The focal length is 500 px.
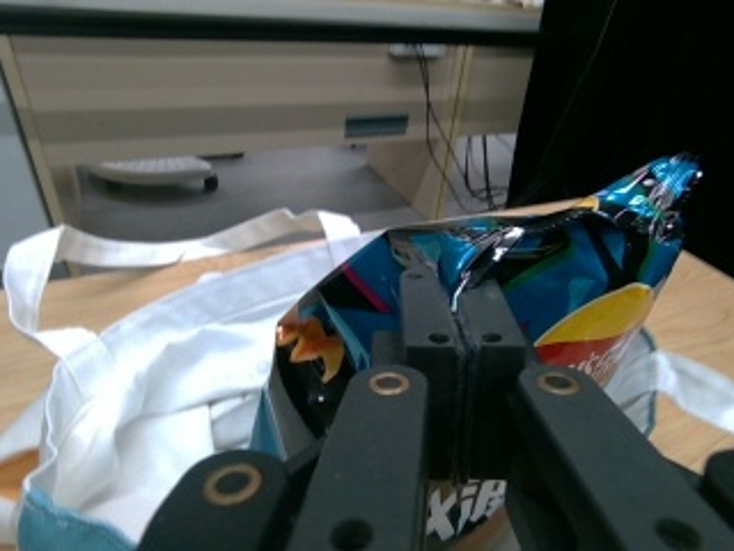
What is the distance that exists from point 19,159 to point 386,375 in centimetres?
138.5

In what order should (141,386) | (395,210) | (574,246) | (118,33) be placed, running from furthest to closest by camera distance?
1. (395,210)
2. (118,33)
3. (141,386)
4. (574,246)

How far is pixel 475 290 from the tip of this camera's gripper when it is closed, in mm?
12

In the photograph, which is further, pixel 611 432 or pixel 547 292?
pixel 547 292

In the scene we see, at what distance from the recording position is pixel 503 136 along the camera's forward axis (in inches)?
71.98

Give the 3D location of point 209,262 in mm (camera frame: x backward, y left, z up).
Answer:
(-464, 144, 12)

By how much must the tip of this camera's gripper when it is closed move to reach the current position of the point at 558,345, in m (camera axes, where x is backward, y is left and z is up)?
(-0.021, -0.037, -0.012)

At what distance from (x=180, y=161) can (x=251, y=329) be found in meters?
1.646

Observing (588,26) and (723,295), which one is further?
(588,26)

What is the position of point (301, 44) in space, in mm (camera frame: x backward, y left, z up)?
(-1321, 171, 609)

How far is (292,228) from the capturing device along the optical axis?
41.8cm

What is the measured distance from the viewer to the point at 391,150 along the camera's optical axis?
6.438ft

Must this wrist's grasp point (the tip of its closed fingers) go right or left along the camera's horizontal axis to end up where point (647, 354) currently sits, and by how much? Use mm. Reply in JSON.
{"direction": "right", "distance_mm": 122}

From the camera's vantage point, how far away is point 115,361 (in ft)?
0.891

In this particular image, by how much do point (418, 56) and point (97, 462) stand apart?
1.451 meters

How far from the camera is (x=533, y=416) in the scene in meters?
0.066

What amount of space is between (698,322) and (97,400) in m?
0.485

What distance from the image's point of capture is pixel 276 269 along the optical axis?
0.338 meters

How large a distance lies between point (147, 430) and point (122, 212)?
1579mm

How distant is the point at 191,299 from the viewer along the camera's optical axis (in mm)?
314

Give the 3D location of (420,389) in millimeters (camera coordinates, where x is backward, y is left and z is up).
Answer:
(-70, -8, -16)

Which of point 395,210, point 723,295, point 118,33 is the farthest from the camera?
point 395,210

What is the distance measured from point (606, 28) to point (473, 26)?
0.356 m

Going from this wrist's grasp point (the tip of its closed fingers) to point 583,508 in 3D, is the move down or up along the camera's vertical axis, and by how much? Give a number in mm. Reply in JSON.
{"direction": "down", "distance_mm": 18}

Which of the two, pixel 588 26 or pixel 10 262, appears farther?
pixel 588 26

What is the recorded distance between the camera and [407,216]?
1806 mm

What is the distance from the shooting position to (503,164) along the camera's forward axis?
6.163 feet
